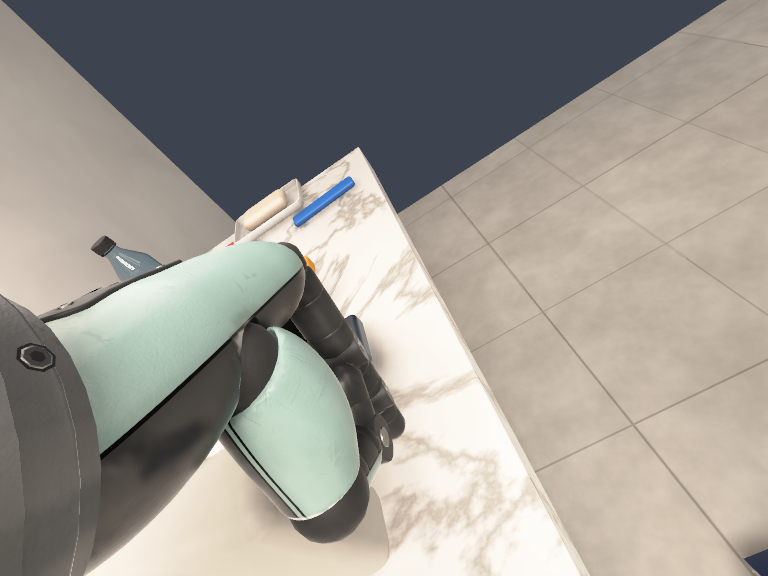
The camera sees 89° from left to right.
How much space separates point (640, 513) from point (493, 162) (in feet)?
5.374

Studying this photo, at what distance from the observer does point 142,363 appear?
0.061 m

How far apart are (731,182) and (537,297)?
2.396 ft

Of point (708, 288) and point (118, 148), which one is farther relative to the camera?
point (118, 148)

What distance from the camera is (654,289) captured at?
1.231 meters

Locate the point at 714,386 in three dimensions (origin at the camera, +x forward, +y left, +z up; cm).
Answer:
(100.4, -84.7, -25.2)

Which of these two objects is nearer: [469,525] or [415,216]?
[469,525]

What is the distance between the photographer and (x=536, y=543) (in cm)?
25.4

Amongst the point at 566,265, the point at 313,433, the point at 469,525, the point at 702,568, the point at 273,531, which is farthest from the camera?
the point at 566,265

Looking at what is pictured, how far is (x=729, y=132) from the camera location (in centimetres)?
143.8

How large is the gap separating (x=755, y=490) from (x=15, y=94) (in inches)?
85.29

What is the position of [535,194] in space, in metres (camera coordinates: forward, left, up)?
(1.752, -0.677, 0.418)

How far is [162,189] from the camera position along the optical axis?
62.00 inches

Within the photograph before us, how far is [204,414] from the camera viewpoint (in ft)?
0.221

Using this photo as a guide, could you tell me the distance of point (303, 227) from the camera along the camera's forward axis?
690 millimetres

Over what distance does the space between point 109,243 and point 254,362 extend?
666 mm

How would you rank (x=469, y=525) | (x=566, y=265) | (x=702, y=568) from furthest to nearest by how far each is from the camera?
(x=566, y=265) > (x=702, y=568) > (x=469, y=525)

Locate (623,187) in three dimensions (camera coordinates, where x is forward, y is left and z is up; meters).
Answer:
(1.530, -0.935, 0.392)

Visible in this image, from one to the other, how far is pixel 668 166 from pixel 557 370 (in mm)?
929

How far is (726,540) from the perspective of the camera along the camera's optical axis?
2.735 feet

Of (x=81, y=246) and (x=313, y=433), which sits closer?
(x=313, y=433)

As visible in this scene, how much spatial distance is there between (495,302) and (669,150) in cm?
90.3

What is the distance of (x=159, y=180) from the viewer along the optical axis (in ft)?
5.222
